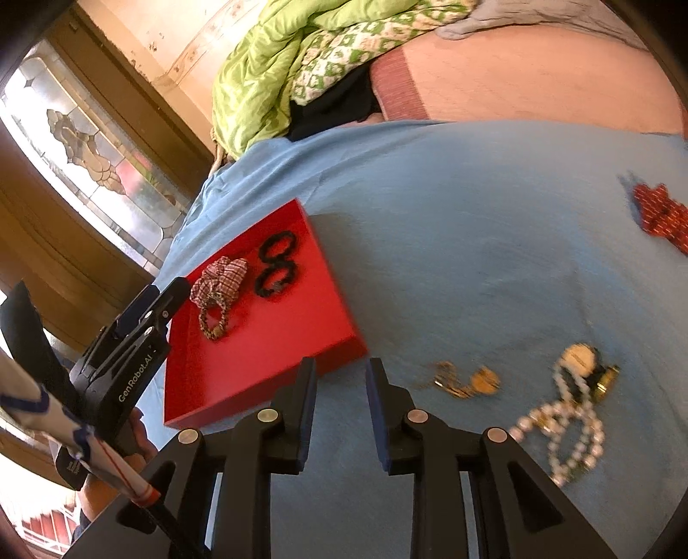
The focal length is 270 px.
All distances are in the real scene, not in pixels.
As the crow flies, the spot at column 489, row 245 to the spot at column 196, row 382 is 358mm.
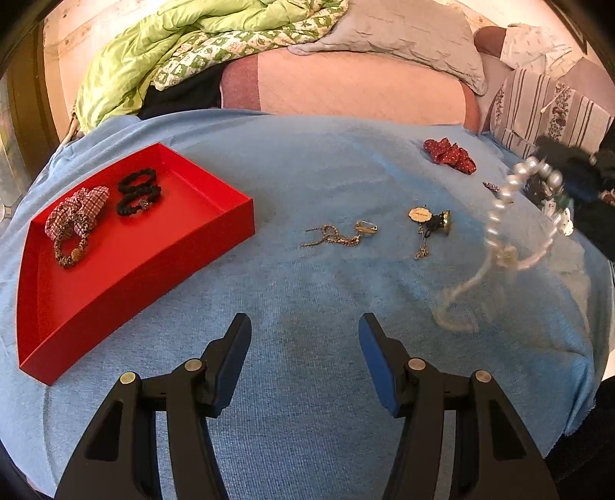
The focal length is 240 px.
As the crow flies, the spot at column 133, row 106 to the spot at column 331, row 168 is 590mm.
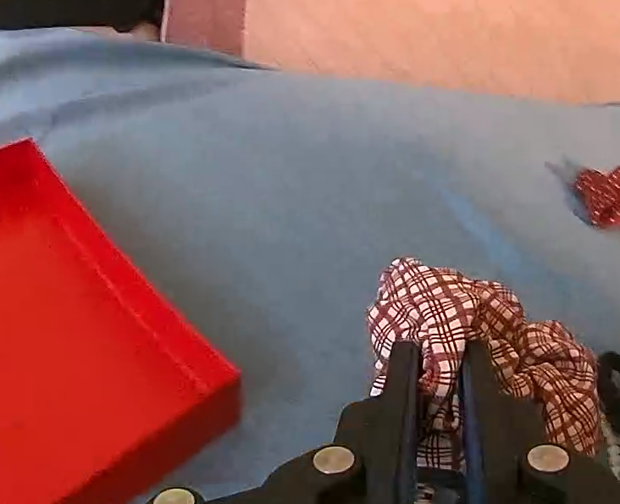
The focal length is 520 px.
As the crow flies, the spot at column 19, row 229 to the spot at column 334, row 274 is 207mm.
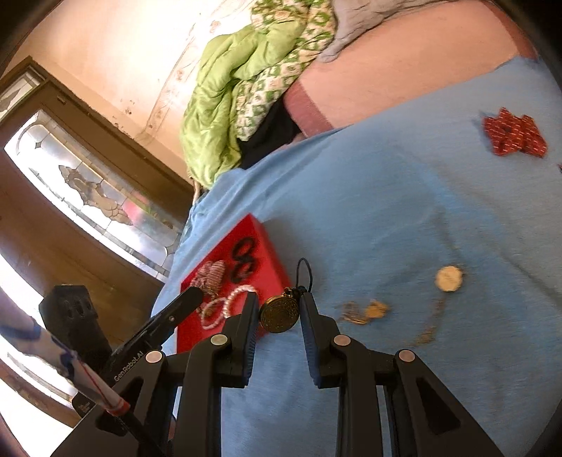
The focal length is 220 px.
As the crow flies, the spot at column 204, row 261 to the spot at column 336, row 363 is 426mm.
